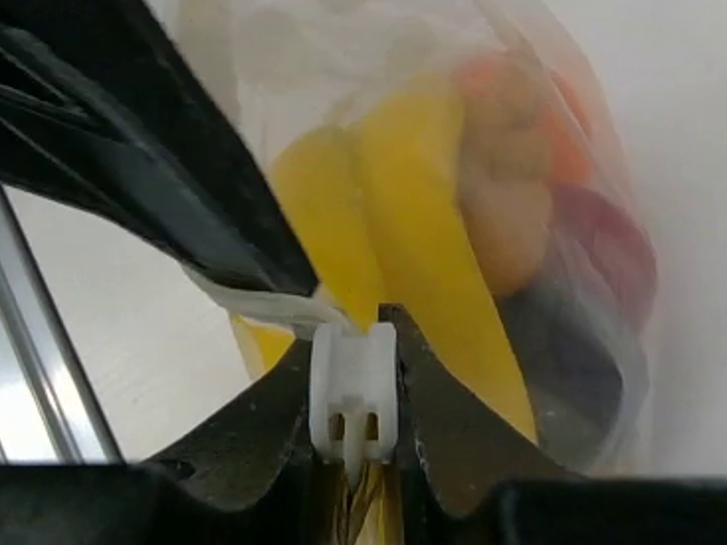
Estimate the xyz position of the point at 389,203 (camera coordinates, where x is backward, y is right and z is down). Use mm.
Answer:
(-193, 6, -17)

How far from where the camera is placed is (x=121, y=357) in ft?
1.18

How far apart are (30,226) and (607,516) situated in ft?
1.33

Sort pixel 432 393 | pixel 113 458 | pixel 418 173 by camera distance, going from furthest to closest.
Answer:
1. pixel 113 458
2. pixel 418 173
3. pixel 432 393

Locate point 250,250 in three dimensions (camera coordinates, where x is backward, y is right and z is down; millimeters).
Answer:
(-96, -14, -3)

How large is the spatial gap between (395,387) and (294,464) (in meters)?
0.03

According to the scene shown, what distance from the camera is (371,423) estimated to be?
0.09 metres

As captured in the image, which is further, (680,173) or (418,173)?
(680,173)

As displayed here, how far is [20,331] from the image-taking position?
1.217ft

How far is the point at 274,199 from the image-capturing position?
3.85 inches

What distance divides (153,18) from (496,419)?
0.06m

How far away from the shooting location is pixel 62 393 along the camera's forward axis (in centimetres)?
35.6

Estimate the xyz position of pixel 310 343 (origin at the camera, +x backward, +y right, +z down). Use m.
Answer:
(-0.118, -0.008, 0.011)

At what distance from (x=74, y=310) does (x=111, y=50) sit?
1.046 ft

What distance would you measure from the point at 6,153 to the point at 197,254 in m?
0.03

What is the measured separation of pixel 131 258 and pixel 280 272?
298 mm

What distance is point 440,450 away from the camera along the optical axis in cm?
8.2

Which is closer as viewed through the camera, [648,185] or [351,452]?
[351,452]

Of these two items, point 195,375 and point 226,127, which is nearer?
point 226,127

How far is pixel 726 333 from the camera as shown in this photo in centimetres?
32.8

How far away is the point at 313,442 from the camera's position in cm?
8.6

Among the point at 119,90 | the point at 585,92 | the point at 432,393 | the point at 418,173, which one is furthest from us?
the point at 585,92

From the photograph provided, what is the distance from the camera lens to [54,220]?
39.4 centimetres
